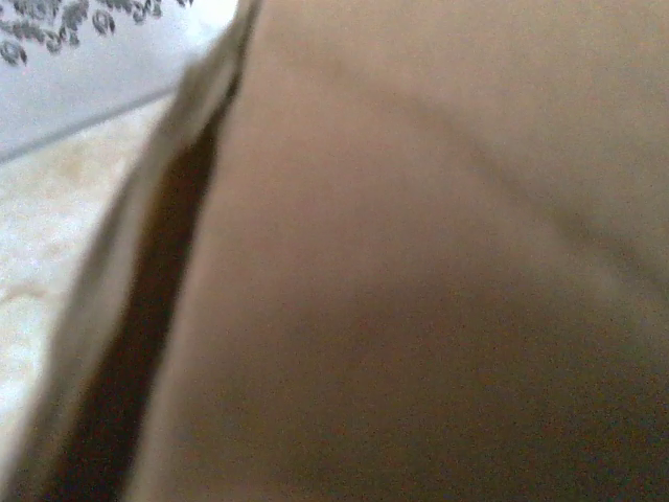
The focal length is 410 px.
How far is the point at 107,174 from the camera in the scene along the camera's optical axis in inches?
9.89

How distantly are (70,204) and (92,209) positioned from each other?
0.053 feet

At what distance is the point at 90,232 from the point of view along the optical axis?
223 millimetres

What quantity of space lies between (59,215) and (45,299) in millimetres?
57

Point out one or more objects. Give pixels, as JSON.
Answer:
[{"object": "paper box", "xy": [418, 261]}]

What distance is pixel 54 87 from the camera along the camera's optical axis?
0.287 m

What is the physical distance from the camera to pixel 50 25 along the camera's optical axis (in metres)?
0.265

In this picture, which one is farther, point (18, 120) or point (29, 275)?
point (18, 120)

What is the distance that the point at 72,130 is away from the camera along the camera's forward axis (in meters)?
0.301

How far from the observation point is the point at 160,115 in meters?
0.279

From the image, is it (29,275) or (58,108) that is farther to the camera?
(58,108)

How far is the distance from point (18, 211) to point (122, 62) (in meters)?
0.135

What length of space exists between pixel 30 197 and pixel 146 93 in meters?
0.125

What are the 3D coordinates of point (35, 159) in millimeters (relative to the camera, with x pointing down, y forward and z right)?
(-62, 266, -191)

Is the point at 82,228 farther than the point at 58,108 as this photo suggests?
No

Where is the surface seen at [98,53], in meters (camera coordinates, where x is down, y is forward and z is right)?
(-0.142, 0.289, -0.162)

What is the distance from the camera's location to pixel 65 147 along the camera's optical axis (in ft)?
0.887

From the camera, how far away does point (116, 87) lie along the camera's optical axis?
308mm
